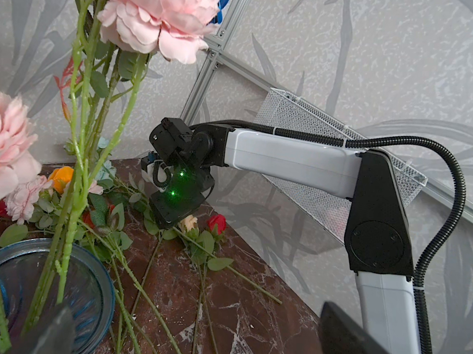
Operator: Of the statements the pink flower at (20, 201) is nearer or the vase at (20, 258) is nearer, regarding closeness to the lens, which one is an error?
Robot: the pink flower is nearer
Operator: Which statement about distance from the camera is false: the pink flower at (20, 201) is nearer or the vase at (20, 258) is nearer?
Robot: the pink flower is nearer
